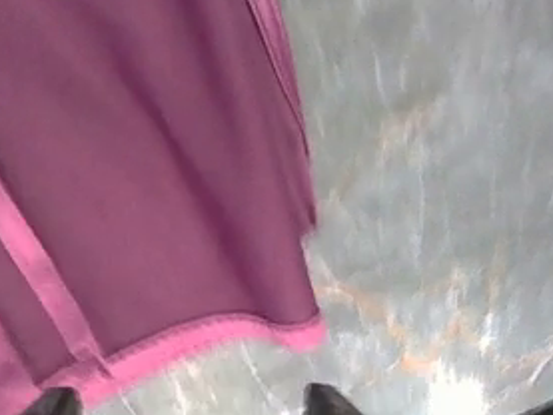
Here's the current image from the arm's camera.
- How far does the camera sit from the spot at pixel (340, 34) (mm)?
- ~252 mm.
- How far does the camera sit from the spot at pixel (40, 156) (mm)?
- ~220 mm.
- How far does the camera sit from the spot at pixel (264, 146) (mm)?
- ~231 mm.
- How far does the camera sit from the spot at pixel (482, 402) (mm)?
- ~311 mm.
